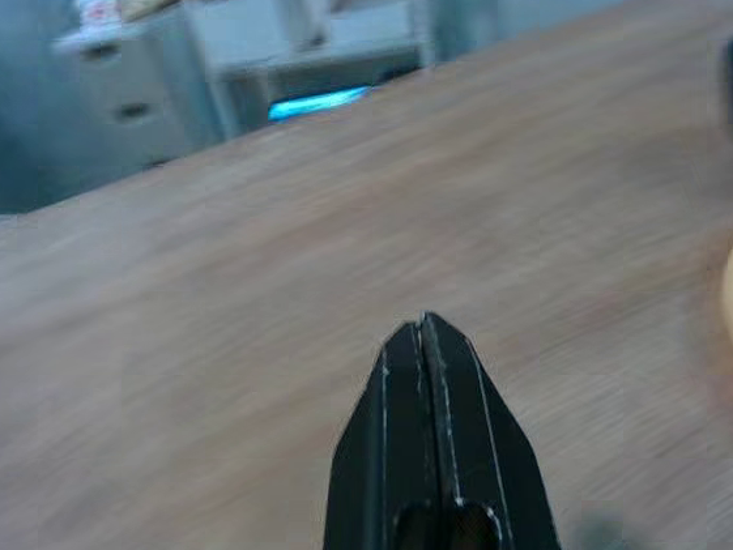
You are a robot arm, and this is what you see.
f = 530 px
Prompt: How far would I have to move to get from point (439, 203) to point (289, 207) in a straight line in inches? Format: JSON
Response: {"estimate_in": 4.5}

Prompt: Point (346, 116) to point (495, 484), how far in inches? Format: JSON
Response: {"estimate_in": 19.1}

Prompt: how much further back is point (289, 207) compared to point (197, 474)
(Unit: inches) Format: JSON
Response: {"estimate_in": 7.2}

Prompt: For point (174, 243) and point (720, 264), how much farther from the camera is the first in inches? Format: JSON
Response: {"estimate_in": 5.9}

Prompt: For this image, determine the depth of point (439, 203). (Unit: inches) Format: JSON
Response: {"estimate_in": 13.7}

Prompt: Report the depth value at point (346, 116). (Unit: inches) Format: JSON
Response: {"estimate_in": 20.3}

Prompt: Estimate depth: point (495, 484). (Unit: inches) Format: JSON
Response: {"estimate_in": 2.6}

